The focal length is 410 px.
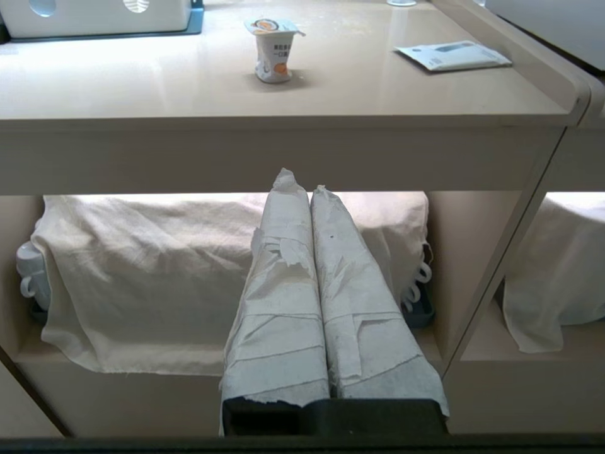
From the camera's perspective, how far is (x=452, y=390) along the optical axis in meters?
0.859

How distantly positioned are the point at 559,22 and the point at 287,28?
38.2 cm

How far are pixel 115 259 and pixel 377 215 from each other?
1.581 ft

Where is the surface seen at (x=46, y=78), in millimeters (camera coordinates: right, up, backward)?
(-326, 189, -495)

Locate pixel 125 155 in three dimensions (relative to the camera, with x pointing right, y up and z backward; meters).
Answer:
(-0.200, 0.081, -0.448)

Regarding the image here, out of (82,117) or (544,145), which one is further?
(544,145)

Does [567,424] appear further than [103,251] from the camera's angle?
Yes

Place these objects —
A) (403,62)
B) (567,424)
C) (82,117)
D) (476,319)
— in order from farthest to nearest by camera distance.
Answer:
(567,424) → (476,319) → (403,62) → (82,117)

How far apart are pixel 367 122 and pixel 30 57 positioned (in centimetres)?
49.0

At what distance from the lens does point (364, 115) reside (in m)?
0.434

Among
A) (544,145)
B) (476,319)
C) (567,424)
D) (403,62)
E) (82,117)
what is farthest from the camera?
(567,424)

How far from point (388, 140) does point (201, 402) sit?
2.243 feet

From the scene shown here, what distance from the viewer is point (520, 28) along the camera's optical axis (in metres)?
0.671

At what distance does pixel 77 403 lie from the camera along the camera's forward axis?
0.834m

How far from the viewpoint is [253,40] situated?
0.619 meters

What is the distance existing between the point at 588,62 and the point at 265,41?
0.399 meters

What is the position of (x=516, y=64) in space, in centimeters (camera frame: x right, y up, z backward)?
(27.1, 20.8, -53.8)

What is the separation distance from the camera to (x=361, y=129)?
445 millimetres

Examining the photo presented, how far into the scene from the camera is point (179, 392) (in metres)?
0.821

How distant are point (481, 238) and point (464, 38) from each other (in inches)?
11.97

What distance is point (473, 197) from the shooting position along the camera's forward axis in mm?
644

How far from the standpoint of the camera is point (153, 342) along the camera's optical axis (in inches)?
30.11

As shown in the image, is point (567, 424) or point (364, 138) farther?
point (567, 424)
